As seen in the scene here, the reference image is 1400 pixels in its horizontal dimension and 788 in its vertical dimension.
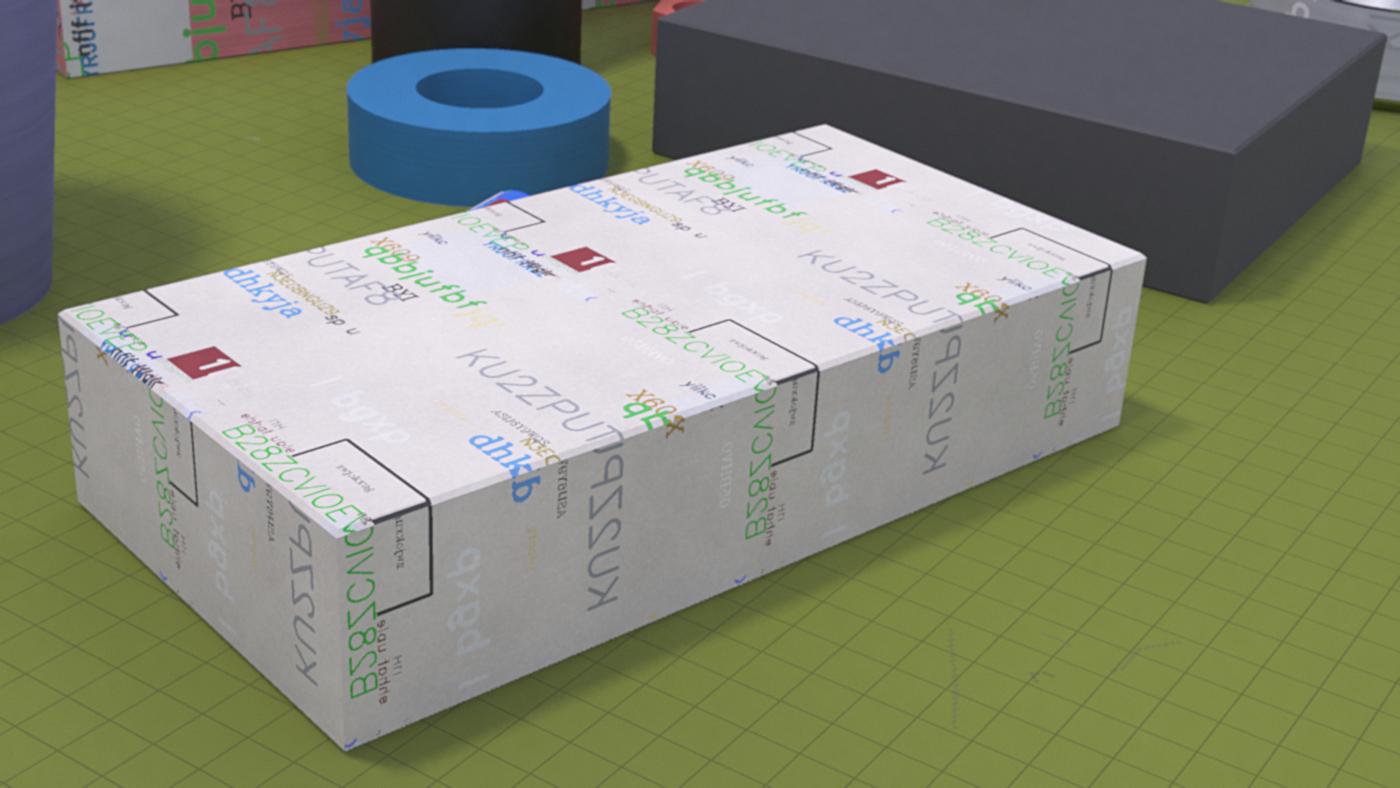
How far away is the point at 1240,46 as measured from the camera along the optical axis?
1.623ft

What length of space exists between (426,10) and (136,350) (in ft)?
0.798

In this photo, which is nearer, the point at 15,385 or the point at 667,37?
the point at 15,385

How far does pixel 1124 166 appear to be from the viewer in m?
0.438

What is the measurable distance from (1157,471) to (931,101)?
127 mm

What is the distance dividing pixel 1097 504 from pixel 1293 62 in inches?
7.09

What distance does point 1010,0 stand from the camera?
523 millimetres

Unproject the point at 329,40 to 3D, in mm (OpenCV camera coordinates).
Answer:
(-109, -104, 578)

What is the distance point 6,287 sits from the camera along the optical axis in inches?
15.63

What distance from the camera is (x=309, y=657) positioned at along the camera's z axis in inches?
11.04

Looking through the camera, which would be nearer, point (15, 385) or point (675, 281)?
point (675, 281)

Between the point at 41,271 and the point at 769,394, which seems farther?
the point at 41,271

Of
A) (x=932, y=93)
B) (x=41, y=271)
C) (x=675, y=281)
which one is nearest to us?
(x=675, y=281)

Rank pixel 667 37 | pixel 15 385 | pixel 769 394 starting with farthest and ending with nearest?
pixel 667 37, pixel 15 385, pixel 769 394

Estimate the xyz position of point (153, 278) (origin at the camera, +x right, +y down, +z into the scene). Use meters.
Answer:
(-0.118, -0.025, 0.424)

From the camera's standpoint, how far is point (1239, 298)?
0.444 meters

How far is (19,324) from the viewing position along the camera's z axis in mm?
400

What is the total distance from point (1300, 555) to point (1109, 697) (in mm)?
62

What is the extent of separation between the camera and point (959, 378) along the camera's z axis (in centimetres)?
34.2

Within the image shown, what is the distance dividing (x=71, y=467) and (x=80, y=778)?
0.297 feet

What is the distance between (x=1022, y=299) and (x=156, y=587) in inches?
6.10

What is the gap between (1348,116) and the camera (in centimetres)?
50.1

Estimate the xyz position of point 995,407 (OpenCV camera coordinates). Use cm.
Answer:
(5.3, 0.2, 35.3)
